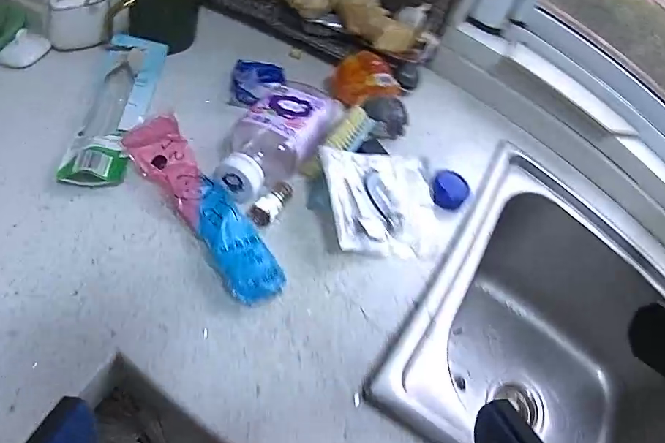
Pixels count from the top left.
width across the plastic bottle near (284,126) - 63 mm.
distance camera to the blue wrapper near (252,275) - 313 mm.
